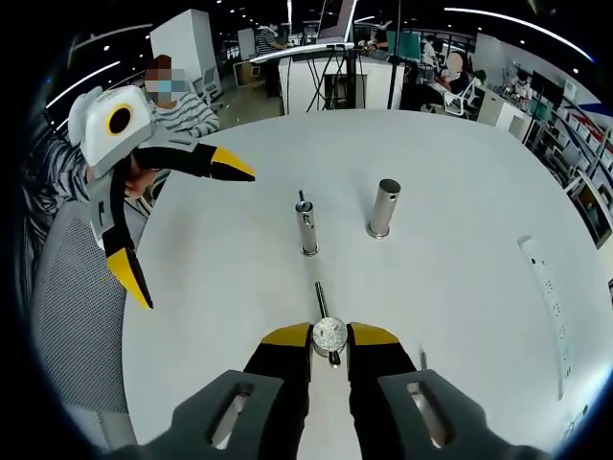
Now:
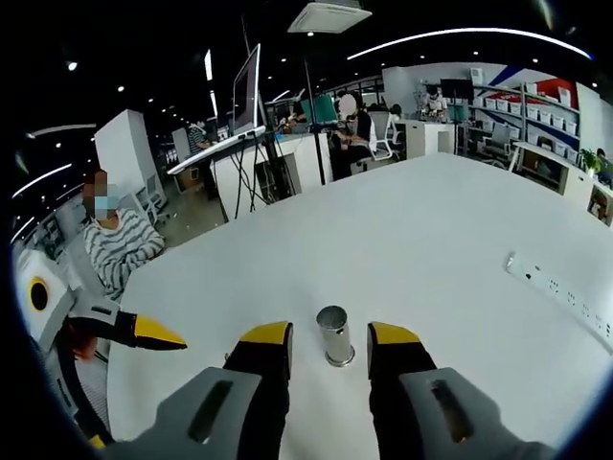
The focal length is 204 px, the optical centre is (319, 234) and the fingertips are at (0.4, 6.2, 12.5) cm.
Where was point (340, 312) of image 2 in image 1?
[395, 184]
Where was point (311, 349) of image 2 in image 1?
[355, 214]
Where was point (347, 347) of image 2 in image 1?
[384, 225]
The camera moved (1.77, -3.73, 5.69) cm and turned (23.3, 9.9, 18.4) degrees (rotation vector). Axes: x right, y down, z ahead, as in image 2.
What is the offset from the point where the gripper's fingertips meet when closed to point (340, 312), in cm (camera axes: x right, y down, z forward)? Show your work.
Match in image 1: (395, 184)
Lens distortion: too large to triangulate
Depth ≈ 12.3 cm
Right of the camera ≈ 1.3 cm
Down from the camera ≈ 5.0 cm
From the fingertips = (right, down, depth) - fingertips = (1.3, 5.0, 12.3) - (0.4, 6.2, 12.5) = (0.9, -1.2, -0.2) cm
Between the fingers? maybe
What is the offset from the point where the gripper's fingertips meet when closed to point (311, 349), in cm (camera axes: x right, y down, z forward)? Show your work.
Match in image 1: (355, 214)
Lens distortion: too large to triangulate
Depth ≈ 16.4 cm
Right of the camera ≈ -0.7 cm
Down from the camera ≈ 10.4 cm
From the fingertips = (right, down, depth) - fingertips = (-0.7, 10.4, 16.4) - (0.4, 6.2, 12.5) = (-1.1, 4.2, 3.9) cm
Between the fingers? no
